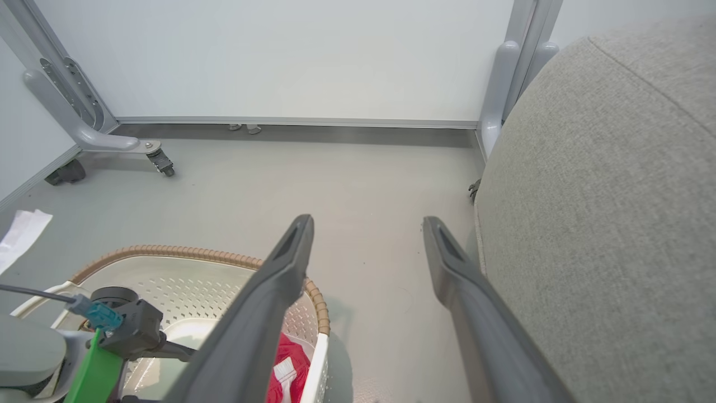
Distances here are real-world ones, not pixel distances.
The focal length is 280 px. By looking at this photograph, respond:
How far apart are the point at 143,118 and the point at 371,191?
0.64 metres

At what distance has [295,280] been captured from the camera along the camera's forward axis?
0.08 m

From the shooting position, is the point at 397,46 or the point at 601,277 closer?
the point at 601,277

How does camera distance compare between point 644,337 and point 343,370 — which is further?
point 343,370

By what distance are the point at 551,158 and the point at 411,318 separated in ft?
0.91

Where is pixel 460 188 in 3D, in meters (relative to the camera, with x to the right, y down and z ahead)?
(0.206, -0.024, 0.551)

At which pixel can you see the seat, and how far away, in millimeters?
(604,224), 134 millimeters

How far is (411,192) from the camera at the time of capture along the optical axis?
55.1 centimetres

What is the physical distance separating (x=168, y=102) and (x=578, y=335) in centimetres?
83.8

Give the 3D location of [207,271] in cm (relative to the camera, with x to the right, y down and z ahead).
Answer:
(-17.0, 8.0, 30.9)

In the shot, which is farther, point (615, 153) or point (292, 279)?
point (615, 153)

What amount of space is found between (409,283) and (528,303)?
24.2 centimetres

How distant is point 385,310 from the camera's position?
391 millimetres

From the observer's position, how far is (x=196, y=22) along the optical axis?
519 mm

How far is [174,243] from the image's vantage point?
50.5cm

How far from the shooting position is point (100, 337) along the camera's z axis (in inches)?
7.83

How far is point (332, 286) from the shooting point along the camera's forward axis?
16.64 inches

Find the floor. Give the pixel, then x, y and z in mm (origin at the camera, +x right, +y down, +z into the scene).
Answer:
(363, 168), at (15, -72, 616)

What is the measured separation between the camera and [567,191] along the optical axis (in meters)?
0.17
